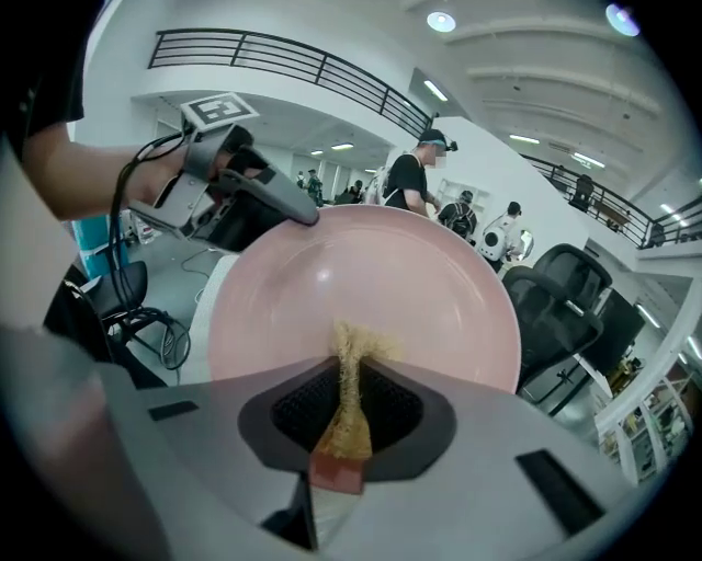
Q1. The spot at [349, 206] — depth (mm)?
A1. 184 millimetres

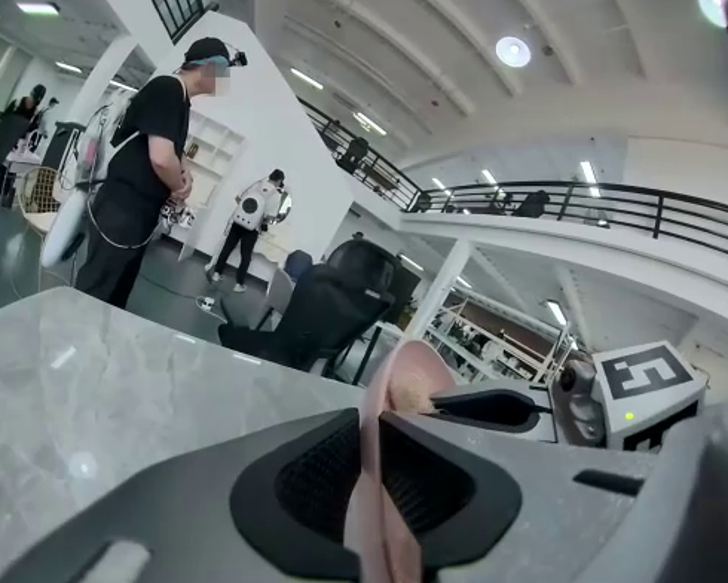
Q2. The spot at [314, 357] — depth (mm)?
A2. 879 millimetres

